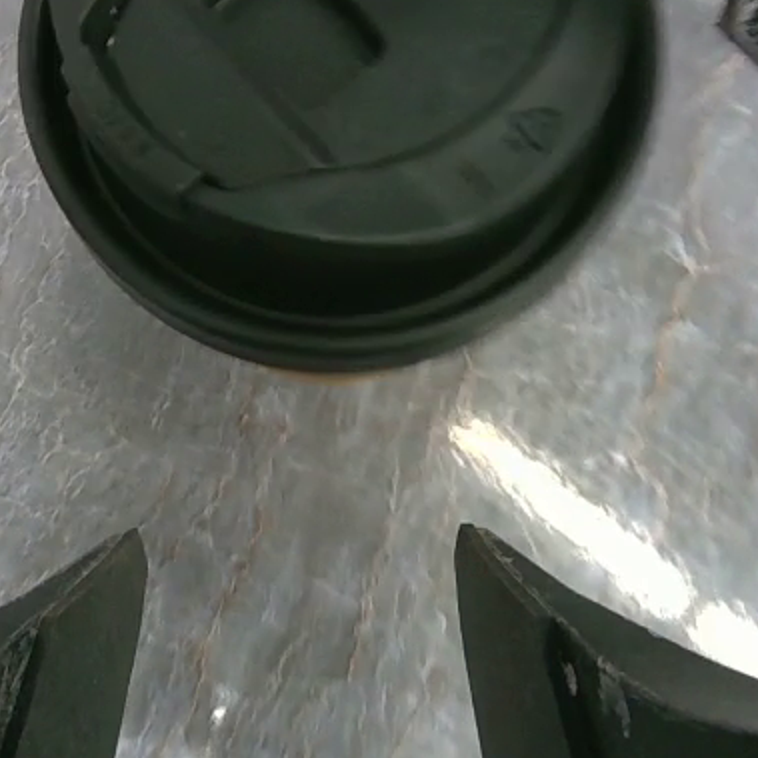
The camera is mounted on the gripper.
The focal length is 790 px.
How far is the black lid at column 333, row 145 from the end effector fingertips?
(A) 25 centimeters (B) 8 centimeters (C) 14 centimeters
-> B
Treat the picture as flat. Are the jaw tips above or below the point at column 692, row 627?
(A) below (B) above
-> B
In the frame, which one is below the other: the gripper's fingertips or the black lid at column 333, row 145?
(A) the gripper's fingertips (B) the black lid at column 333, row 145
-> A
